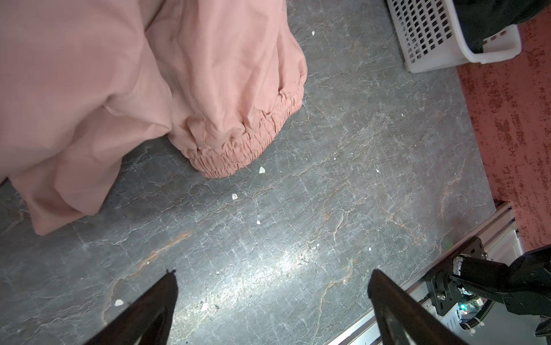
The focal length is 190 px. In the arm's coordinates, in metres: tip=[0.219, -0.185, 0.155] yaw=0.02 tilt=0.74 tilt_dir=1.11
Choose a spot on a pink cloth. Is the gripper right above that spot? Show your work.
Pink cloth: pixel (90, 97)
Going straight down, the gripper lands at: (222, 239)
Error right in the image ≈ -0.079 m
Error up in the image ≈ 0.077 m
Image right, in the arm's axes = (cos(yaw), sin(yaw)) = (cos(0.02), sin(0.02)) = (1.000, 0.020)
Image up, in the arm's axes = (-sin(yaw), cos(yaw)) = (-0.020, 1.000)
Move = error right · image right + error up · image up = -0.079 · (1.000, 0.020) + 0.077 · (-0.020, 1.000) = (-0.081, 0.075) m
Target = tip + move = (0.219, -0.185) + (-0.081, 0.075) = (0.138, -0.110) m
Length of the move = √((-0.081)² + 0.075²) = 0.110 m
Lined up (within 0.02 m)? 0.110 ≥ 0.02, so no
